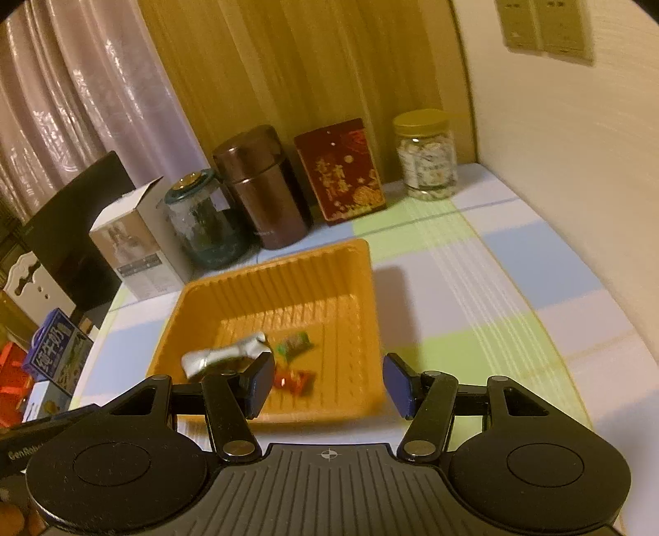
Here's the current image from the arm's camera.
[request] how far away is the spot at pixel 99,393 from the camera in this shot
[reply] 38.9 cm
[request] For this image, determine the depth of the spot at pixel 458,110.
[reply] 47.7 cm
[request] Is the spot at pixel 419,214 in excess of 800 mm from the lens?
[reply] no
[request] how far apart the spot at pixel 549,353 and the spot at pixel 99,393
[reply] 64.4 cm
